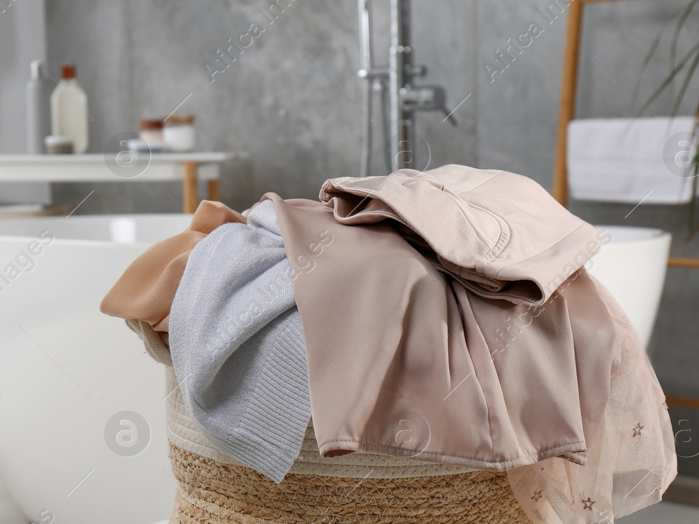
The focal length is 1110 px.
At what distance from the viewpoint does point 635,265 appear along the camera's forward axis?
2089mm

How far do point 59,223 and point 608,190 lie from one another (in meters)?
1.38

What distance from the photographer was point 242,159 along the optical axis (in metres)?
3.45

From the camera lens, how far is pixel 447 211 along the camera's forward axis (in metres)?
0.96

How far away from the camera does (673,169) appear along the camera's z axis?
2430 millimetres

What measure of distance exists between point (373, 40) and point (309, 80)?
0.80 feet

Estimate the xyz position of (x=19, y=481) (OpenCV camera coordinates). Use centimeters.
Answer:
(-68, 45, 223)

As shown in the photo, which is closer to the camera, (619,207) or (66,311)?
(66,311)

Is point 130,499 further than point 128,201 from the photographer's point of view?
No

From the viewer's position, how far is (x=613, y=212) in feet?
8.88

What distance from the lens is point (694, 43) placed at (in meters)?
2.58

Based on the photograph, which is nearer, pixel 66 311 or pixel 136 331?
pixel 136 331

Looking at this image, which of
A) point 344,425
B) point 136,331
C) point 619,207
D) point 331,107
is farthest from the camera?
point 331,107

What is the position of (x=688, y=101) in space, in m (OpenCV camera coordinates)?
(0.77, -0.36, 2.59)

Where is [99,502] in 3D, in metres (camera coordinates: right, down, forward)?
(-0.48, 0.47, 2.11)

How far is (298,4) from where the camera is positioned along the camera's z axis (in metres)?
3.29

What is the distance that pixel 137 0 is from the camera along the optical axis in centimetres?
369

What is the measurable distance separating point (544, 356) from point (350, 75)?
2.34m

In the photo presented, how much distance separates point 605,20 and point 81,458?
1596 millimetres

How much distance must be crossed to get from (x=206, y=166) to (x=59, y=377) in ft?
3.81

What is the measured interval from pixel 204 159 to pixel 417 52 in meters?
0.65

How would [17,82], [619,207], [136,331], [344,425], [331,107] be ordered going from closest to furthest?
[344,425] → [136,331] → [619,207] → [331,107] → [17,82]

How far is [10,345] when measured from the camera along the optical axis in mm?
2132
